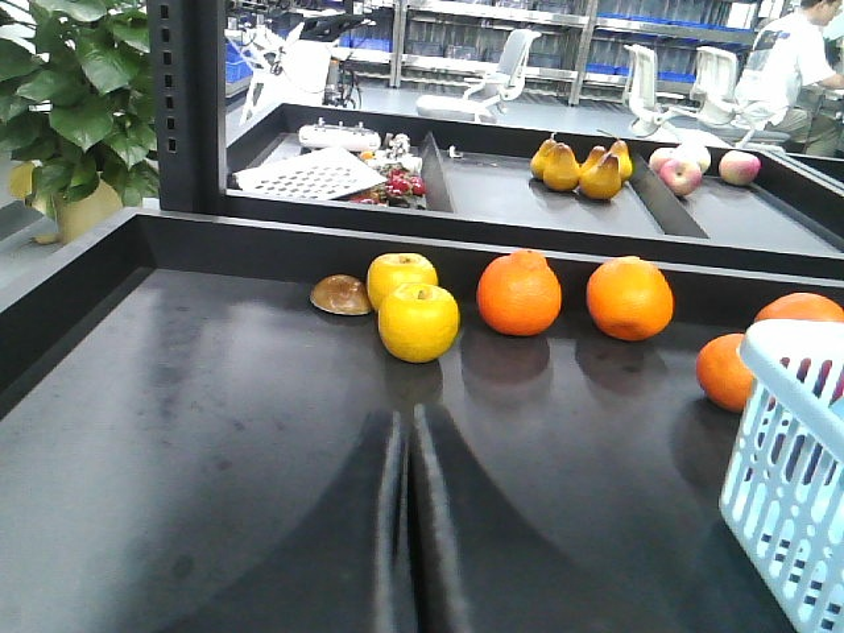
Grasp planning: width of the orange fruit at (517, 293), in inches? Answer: 3.7 inches
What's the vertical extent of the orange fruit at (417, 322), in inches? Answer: 2.5 inches
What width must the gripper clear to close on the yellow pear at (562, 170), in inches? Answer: 2.8 inches
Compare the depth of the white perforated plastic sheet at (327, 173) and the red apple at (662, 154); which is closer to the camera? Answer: the white perforated plastic sheet
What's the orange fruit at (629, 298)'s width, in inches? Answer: 3.5 inches
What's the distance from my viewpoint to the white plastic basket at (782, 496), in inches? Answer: 16.4 inches
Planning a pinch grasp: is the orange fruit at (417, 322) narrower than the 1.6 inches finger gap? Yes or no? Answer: no
